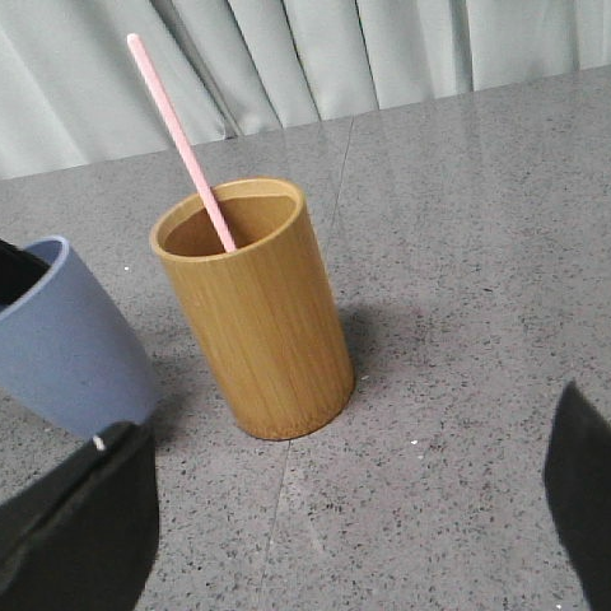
Query: Relative to the gripper's current aim, how far over and up or down is the pale pink chopstick near x=136, y=45?
Options: 10.3 cm left, then 7.5 cm down | 10.3 cm right, then 7.5 cm up | 10.3 cm right, then 7.5 cm down | 10.3 cm left, then 7.5 cm up
Result: 10.3 cm left, then 7.5 cm up
Query: By how much should the gripper move forward to bring its tips level with the bamboo cup near x=257, y=306?
Options: 10.1 cm | 35.1 cm | 18.8 cm | 5.4 cm
Result: 18.8 cm
Query: From the fingertips, how far forward (along the gripper axis) is the pale pink chopstick near x=136, y=45?
Options: 23.7 cm | 113.0 cm | 51.7 cm | 10.9 cm
Result: 23.7 cm
Query: How far laterally do the gripper fingers have to travel to be aligned with the bamboo cup near x=257, y=306?
Options: 4.2 cm right | 4.2 cm left
Result: 4.2 cm left
Query: Along the gripper's axis, how far is the blue cup near x=60, y=349 ahead of the jaws?
Options: 40.9 cm | 4.5 cm | 9.4 cm | 19.6 cm
Result: 19.6 cm
